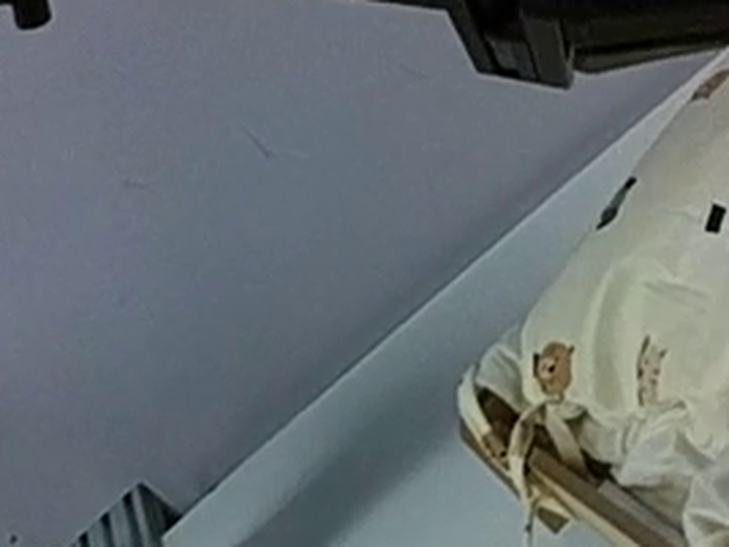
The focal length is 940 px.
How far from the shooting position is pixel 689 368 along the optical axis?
0.355 meters

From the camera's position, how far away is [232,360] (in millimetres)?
748

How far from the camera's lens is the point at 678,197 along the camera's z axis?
39.3 cm

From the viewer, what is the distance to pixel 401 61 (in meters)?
0.693

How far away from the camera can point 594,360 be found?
41.2 cm

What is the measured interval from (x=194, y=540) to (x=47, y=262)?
251 millimetres

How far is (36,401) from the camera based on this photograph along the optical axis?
0.704 m

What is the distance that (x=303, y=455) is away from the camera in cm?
71.8

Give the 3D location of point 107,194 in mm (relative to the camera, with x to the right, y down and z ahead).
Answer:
(-186, -59, 661)

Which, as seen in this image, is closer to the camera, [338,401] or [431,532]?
[431,532]

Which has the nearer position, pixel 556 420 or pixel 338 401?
pixel 556 420

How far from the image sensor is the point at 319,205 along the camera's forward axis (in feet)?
2.362

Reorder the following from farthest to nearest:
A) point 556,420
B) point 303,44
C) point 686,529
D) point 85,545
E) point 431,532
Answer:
point 85,545 > point 303,44 > point 431,532 > point 556,420 > point 686,529

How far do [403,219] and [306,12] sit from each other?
0.188 meters

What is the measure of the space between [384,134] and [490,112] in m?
0.090

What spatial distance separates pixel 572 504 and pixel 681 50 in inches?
10.42

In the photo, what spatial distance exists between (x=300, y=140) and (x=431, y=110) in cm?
10.5

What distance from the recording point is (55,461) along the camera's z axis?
72.9cm

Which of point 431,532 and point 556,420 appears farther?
point 431,532

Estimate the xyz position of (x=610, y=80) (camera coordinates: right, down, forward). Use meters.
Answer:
(0.203, -0.164, 0.754)

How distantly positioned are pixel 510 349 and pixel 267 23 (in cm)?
31.4

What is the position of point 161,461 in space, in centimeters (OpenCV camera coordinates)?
(-17.2, 15.5, 76.4)

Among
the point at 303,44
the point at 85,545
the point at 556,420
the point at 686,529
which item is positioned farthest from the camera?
the point at 85,545
